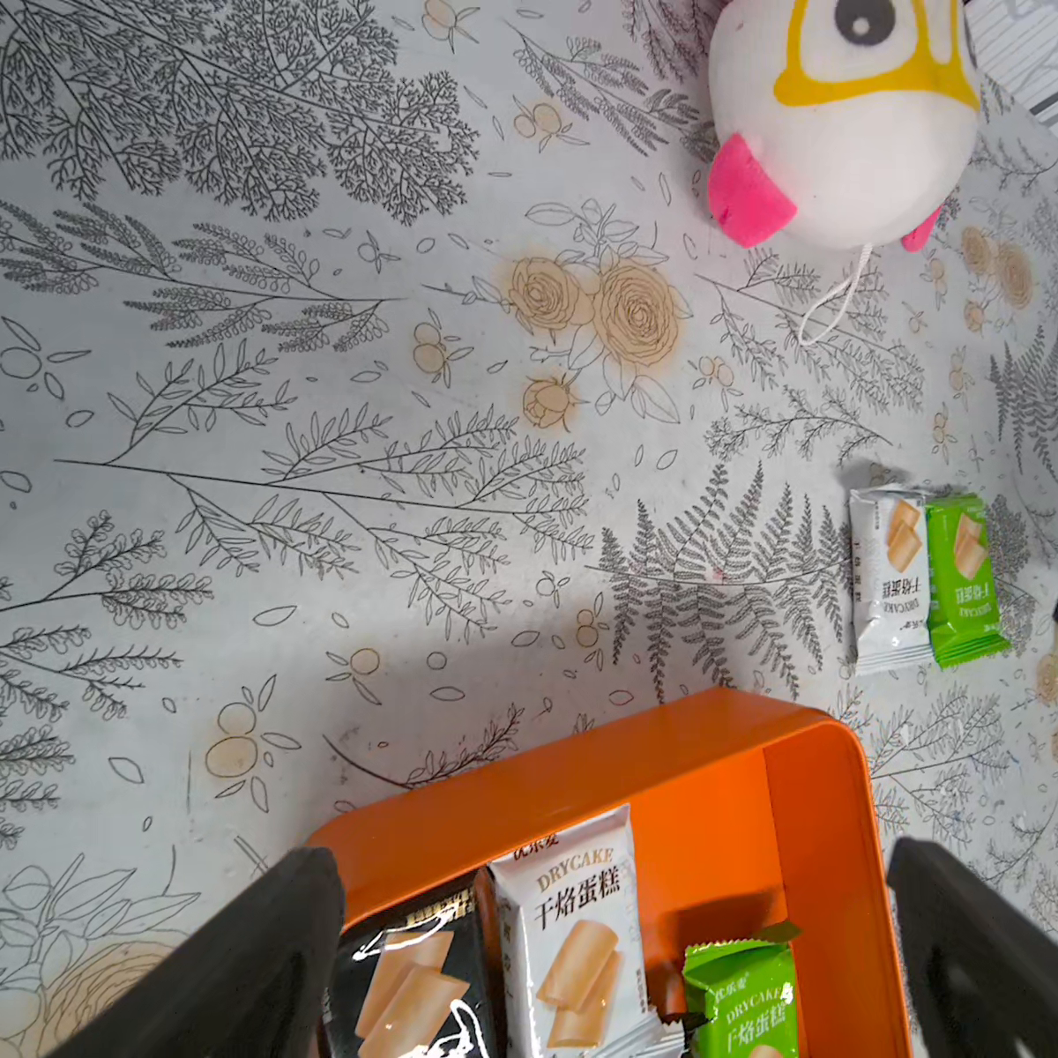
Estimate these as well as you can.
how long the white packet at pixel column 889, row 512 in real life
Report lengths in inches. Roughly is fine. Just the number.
3
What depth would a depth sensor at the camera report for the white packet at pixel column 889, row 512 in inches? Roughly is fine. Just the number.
11
